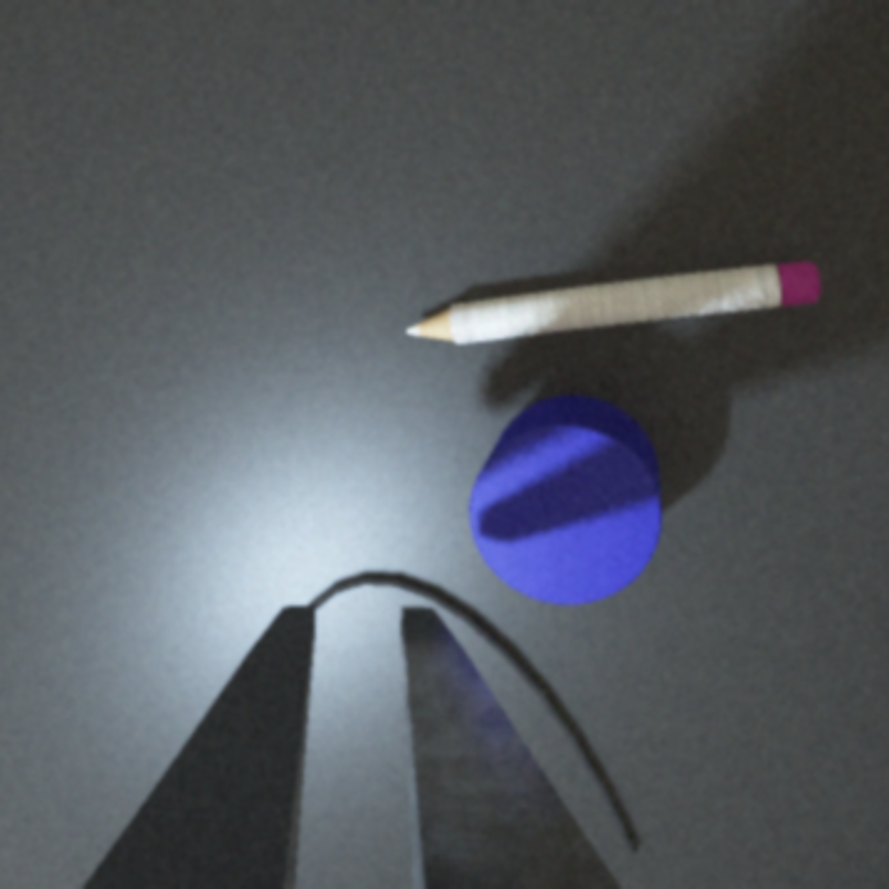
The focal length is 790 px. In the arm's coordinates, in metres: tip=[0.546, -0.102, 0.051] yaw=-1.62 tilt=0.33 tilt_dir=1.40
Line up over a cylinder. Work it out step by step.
Cylinder: at (569, 500)
Where the gripper would land: (420, 522)
Offset right in the picture ≈ 0.039 m
Offset up in the picture ≈ 0.022 m
Picture right, in the arm's axes = (cos(yaw), sin(yaw)) = (cos(-1.62), sin(-1.62)) = (-0.049, -0.999)
Picture up, in the arm's axes = (-sin(yaw), cos(yaw)) = (0.999, -0.049)
Move = offset right × picture right + offset up × picture up = 0.039 × (-0.049, -0.999) + 0.022 × (0.999, -0.049) = (0.020, -0.040) m
New position = tip + move = (0.546, -0.102) + (0.020, -0.040) = (0.566, -0.142) m
Length of the move = √(0.020² + (-0.040)²) = 0.045 m
Lined up to begin with (within 0.02 m)? 0.045 ≥ 0.02, so no
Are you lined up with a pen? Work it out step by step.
Pen: at (626, 302)
Where the gripper would land: (420, 522)
Offset right in the picture ≈ 0.047 m
Offset up in the picture ≈ 0.063 m
Picture right, in the arm's axes = (cos(yaw), sin(yaw)) = (cos(-1.62), sin(-1.62)) = (-0.049, -0.999)
Picture up, in the arm's axes = (-sin(yaw), cos(yaw)) = (0.999, -0.049)
Move = offset right × picture right + offset up × picture up = 0.047 × (-0.049, -0.999) + 0.063 × (0.999, -0.049) = (0.061, -0.050) m
New position = tip + move = (0.546, -0.102) + (0.061, -0.050) = (0.607, -0.152) m
Length of the move = √(0.061² + (-0.050)²) = 0.079 m
Lined up (within 0.02 m)? 0.079 ≥ 0.02, so no
